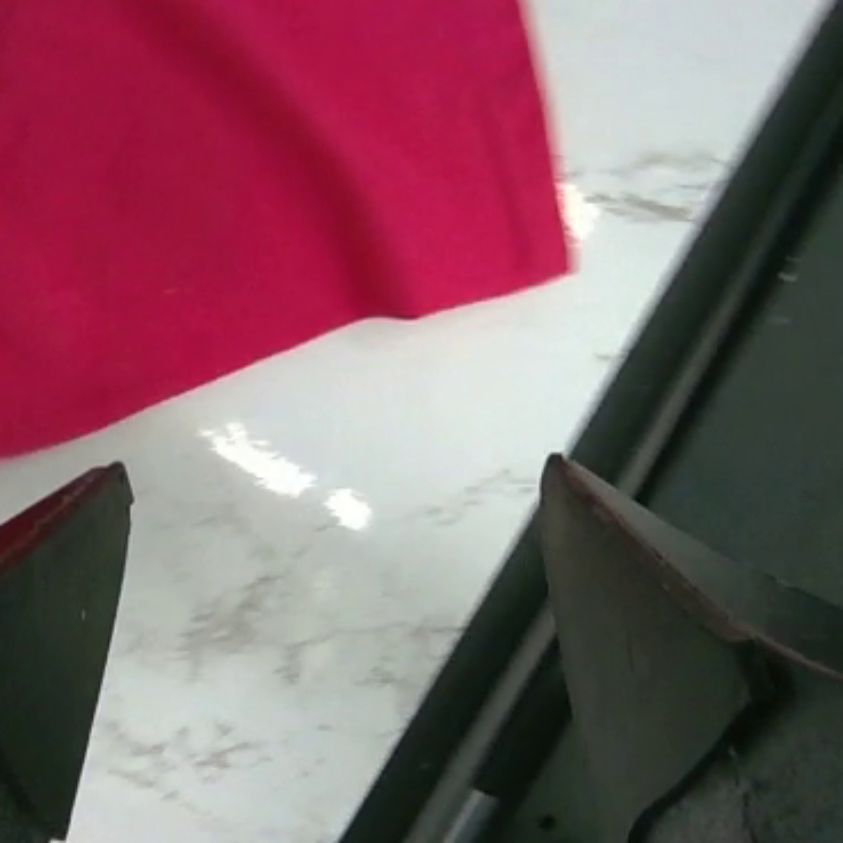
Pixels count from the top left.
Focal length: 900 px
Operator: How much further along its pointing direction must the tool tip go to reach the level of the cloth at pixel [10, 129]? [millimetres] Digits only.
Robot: 114
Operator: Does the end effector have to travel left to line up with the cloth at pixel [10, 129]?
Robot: yes
